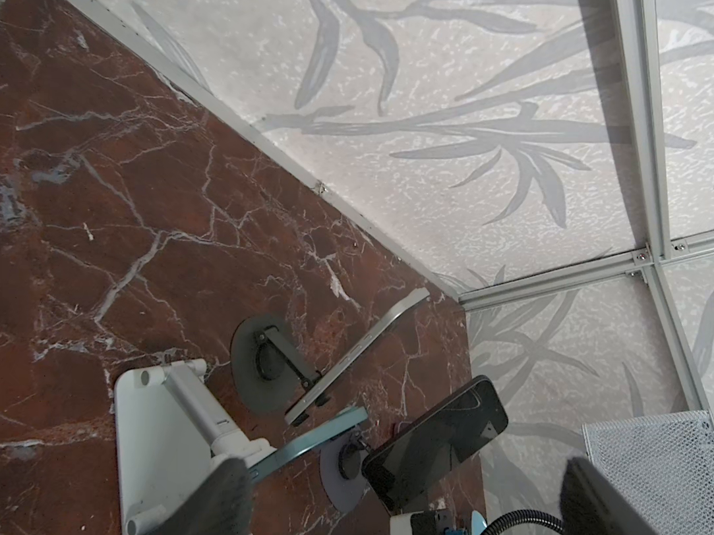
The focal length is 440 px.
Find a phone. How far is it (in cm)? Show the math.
Position in the image: (464, 422)
Edges: (374, 490), (499, 399)
Span in pixels = √((499 − 374)² + (490 − 399)²) = 155 px
Real span ≈ 14.6 cm
Depth = focal length × real span / span in pixels = 440 × 14.6 / 155 = 41.4 cm
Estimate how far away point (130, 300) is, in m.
0.317
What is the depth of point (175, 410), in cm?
31.4
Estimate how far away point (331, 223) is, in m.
0.569
